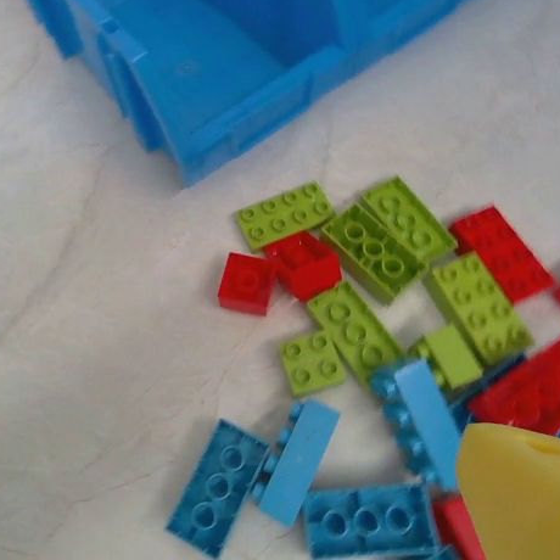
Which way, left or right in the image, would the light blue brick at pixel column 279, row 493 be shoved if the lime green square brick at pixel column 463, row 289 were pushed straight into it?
left
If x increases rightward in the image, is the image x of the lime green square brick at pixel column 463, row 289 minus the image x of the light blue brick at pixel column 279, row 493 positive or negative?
positive
